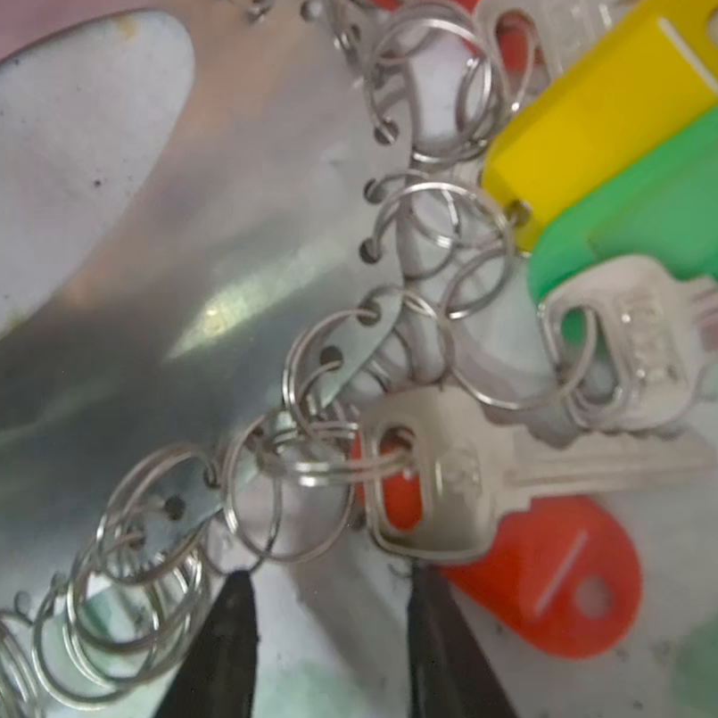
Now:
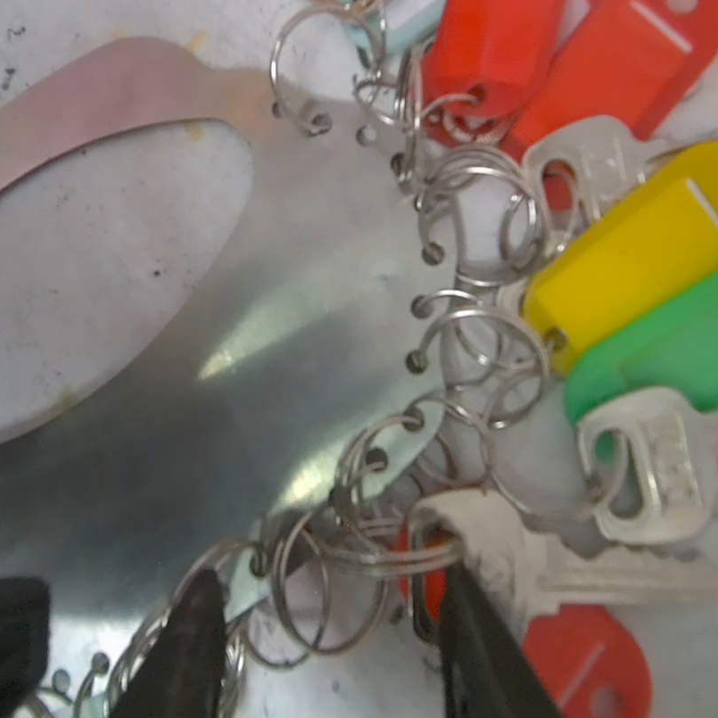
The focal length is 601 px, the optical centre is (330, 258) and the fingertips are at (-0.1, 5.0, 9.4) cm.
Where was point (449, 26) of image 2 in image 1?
out of view
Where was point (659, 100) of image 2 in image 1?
out of view
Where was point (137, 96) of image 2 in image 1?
out of view
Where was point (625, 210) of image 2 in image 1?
[590, 61]
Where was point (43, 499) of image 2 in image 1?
out of view
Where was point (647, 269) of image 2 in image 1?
[617, 126]
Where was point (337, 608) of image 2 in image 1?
[295, 516]
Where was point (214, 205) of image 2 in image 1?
[152, 105]
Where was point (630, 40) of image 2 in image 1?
out of view
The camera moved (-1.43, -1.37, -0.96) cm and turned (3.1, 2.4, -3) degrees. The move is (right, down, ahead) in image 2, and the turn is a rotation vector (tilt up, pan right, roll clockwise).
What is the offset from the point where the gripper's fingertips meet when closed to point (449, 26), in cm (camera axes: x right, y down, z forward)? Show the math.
Match in image 1: out of view, so can't triangulate
Estimated depth ~ 11.5 cm
Right of the camera ~ 2.3 cm
Down from the camera ~ -4.2 cm
From the fingertips = (right, down, depth) - fingertips = (2.3, -4.2, 11.5) - (-0.1, 5.0, 9.4) = (2.4, -9.2, 2.1) cm
Is that point where the fingertips would close? no
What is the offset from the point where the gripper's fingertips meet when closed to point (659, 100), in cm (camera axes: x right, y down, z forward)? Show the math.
Match in image 1: out of view, so can't triangulate
Estimated depth ~ 10.7 cm
Right of the camera = (x - centre x) * depth / focal length = (659 - 330) * 10.7 / 601 = 5.9 cm
Down from the camera = (y - centre y) * depth / focal length = (100 - 258) * 10.7 / 601 = -2.8 cm
From the fingertips = (right, down, depth) - fingertips = (5.9, -2.8, 10.7) - (-0.1, 5.0, 9.4) = (6.0, -7.8, 1.3) cm
Is that point where the fingertips would close? no
